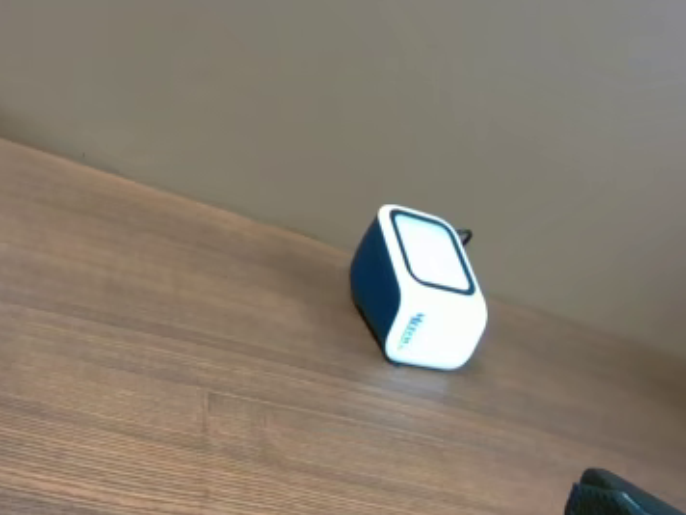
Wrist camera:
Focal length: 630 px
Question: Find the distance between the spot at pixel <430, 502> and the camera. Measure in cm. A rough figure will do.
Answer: 39 centimetres

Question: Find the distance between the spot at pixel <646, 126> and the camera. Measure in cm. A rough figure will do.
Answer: 67 centimetres

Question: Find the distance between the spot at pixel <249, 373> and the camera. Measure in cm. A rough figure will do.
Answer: 41 centimetres

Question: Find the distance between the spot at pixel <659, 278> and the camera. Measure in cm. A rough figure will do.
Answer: 78 centimetres

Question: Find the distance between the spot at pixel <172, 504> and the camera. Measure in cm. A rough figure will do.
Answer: 29 centimetres

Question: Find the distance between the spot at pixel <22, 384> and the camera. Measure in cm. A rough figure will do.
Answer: 31 centimetres

